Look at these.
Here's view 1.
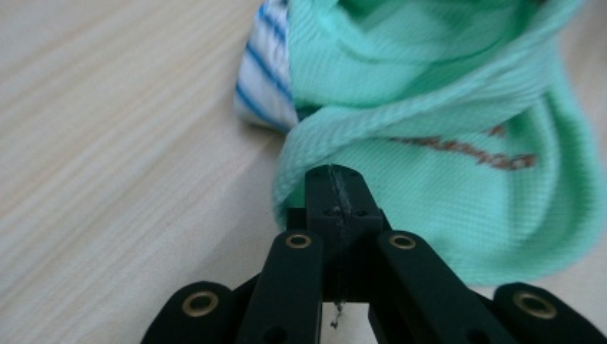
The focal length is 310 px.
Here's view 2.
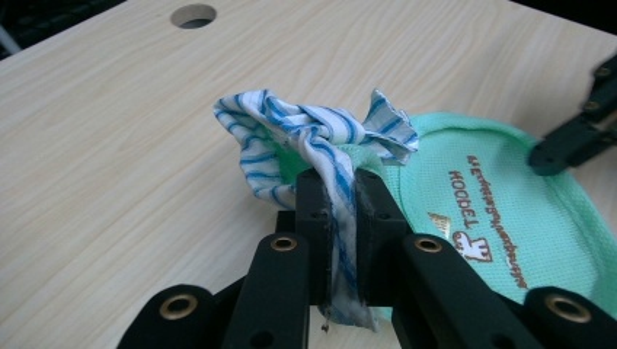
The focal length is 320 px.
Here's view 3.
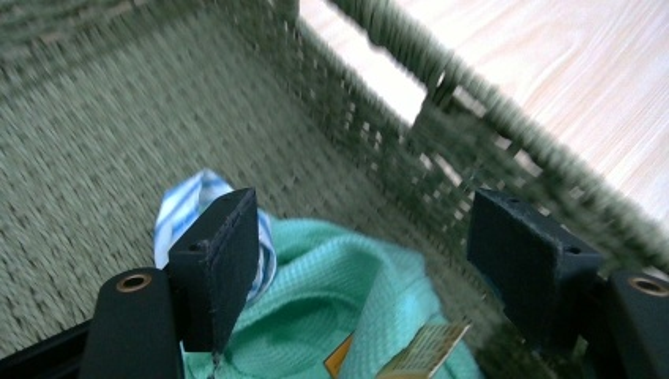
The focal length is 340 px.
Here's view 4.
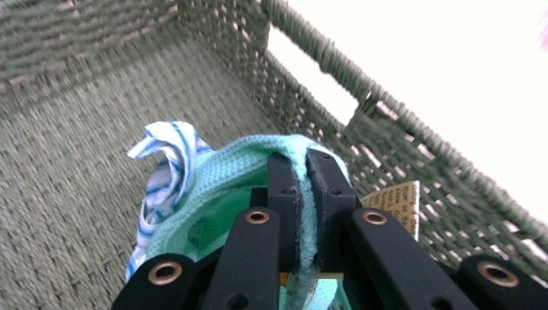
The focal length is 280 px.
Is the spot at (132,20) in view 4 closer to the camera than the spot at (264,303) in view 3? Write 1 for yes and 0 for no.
0
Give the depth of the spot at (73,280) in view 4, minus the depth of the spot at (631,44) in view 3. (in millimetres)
-94 millimeters
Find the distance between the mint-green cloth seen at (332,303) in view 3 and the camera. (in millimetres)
Around 179 millimeters
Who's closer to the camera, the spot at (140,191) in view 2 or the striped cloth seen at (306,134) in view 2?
The striped cloth seen at (306,134) in view 2
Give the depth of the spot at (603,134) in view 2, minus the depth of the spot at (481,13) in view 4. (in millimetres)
-171 millimeters
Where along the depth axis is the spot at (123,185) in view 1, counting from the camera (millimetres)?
Around 123 millimeters
